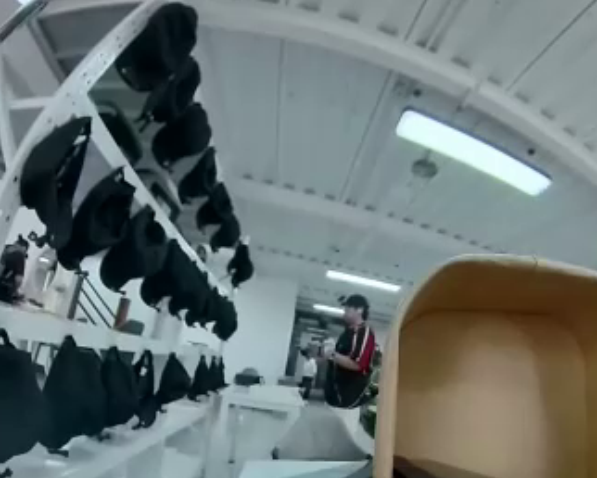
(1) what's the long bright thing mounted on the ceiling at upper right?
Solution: a fluorescent light fixture
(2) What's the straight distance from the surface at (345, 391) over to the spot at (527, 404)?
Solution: 2.10 m
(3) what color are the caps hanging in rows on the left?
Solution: The caps are black.
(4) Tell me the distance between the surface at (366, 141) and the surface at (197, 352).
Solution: 2.01 m
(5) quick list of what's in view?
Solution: black caps, white shelves, ceiling lights, people, a tan open box-like object, white tables
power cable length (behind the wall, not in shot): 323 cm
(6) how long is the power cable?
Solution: The power cable is 323 cm long.
